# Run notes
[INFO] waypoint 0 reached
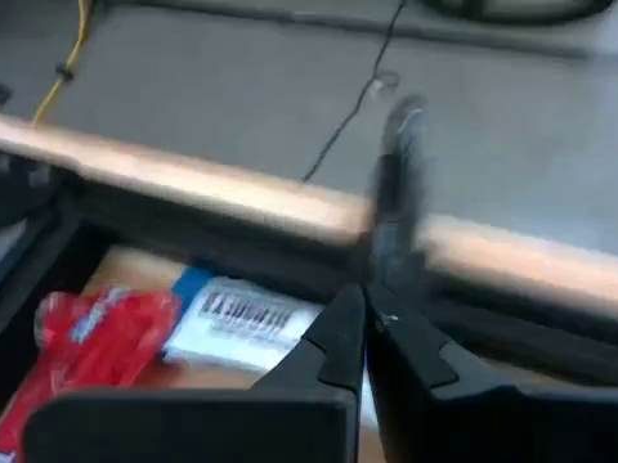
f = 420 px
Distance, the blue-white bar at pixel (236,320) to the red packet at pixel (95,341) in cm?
4.3
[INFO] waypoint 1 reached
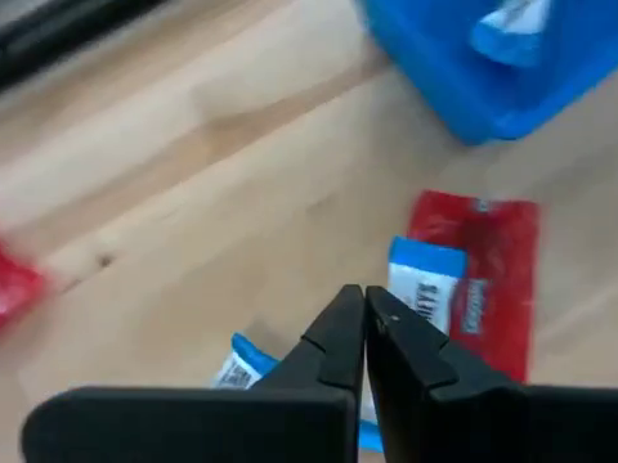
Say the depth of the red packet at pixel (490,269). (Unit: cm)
19.0
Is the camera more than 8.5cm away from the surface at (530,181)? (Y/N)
Y
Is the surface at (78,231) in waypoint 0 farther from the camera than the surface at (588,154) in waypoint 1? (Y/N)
N
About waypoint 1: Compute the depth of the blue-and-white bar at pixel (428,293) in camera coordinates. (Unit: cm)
18.2
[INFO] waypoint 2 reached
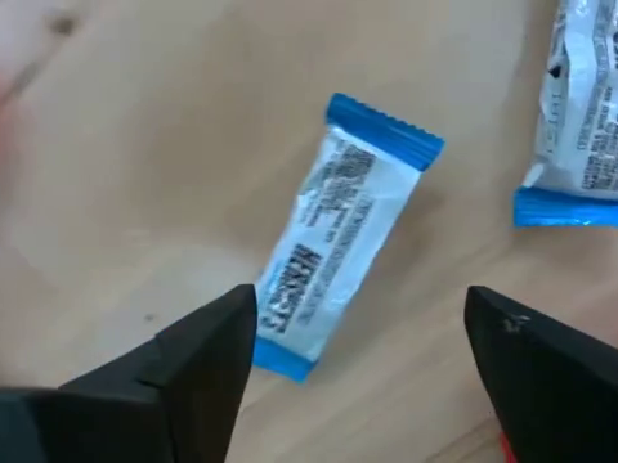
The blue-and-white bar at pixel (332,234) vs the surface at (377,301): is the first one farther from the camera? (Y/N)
N
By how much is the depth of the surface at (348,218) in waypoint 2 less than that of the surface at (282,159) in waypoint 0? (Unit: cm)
118.7
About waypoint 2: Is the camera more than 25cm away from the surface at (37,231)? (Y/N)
N
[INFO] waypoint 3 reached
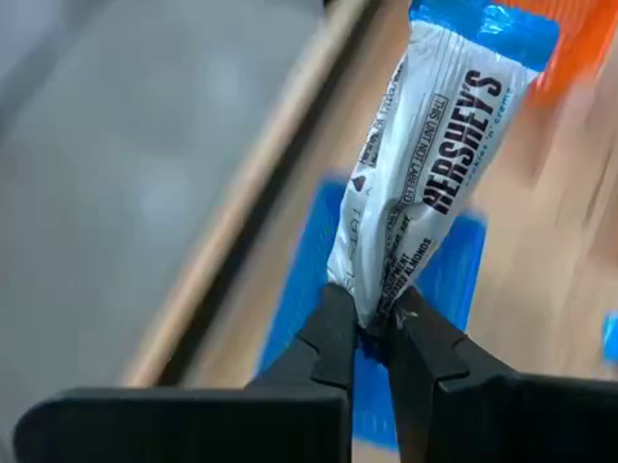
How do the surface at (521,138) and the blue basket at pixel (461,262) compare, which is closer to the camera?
blue basket at pixel (461,262)
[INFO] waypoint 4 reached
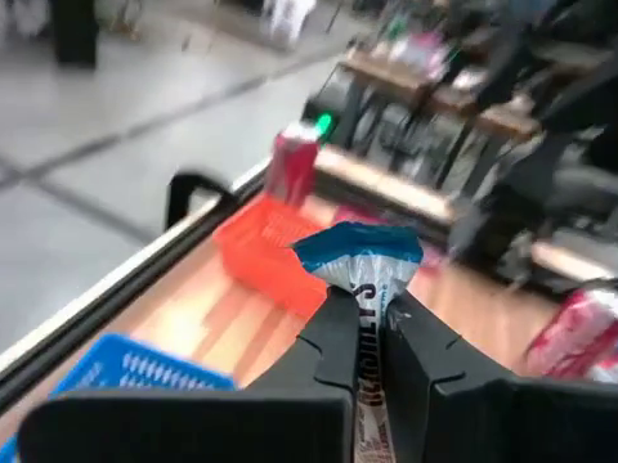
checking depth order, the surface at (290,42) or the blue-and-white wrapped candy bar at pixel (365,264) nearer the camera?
blue-and-white wrapped candy bar at pixel (365,264)
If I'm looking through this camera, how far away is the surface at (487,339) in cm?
52.6
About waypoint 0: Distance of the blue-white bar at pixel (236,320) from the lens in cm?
12.8
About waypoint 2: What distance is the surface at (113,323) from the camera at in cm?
14.8
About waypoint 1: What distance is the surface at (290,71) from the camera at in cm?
21.9
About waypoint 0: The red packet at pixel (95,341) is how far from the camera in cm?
12.9
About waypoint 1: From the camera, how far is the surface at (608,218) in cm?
19.1
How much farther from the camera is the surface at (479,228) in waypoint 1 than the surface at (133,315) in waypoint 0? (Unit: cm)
6.0
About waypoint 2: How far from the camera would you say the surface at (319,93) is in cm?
12.6
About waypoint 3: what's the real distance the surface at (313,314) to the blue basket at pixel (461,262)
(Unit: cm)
21.6
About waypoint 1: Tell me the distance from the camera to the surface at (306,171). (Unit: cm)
21.1
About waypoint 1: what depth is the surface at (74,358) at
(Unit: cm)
21.2
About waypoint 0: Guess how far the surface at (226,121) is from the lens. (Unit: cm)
141.6
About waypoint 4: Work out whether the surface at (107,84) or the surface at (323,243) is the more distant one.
surface at (107,84)
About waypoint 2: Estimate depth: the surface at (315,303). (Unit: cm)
12.3
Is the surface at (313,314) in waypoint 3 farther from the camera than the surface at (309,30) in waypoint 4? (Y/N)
N
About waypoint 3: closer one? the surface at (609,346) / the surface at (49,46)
surface at (609,346)
